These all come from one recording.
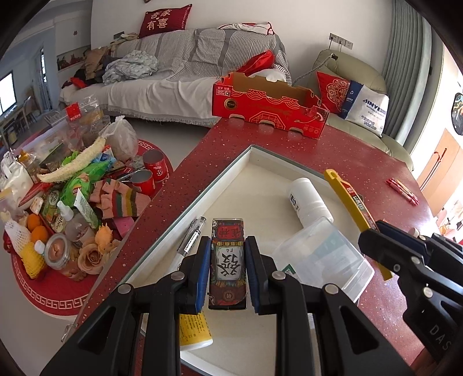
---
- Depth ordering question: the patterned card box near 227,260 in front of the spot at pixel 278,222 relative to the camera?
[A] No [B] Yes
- [B] Yes
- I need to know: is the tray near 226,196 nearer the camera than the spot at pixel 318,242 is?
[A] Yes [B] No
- [B] No
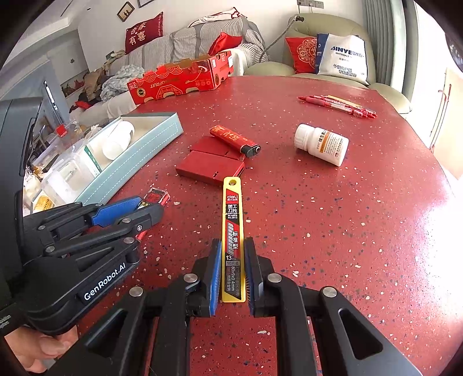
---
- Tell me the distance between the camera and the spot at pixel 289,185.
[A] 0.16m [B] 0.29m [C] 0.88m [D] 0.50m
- [A] 0.16m
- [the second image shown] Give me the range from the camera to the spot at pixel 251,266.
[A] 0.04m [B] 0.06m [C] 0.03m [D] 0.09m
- [D] 0.09m
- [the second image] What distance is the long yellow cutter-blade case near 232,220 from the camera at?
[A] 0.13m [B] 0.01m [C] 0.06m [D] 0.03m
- [A] 0.13m
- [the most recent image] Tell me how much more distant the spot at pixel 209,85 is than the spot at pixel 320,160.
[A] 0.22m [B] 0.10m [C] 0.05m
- [A] 0.22m
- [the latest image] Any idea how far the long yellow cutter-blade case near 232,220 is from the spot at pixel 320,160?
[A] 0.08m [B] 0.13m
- [B] 0.13m
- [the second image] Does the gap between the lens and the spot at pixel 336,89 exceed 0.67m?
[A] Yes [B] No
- [B] No
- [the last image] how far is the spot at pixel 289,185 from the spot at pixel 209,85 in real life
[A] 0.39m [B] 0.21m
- [A] 0.39m
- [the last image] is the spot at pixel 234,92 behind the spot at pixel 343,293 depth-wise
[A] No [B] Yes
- [B] Yes
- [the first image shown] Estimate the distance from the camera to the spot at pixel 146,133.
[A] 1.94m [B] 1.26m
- [B] 1.26m
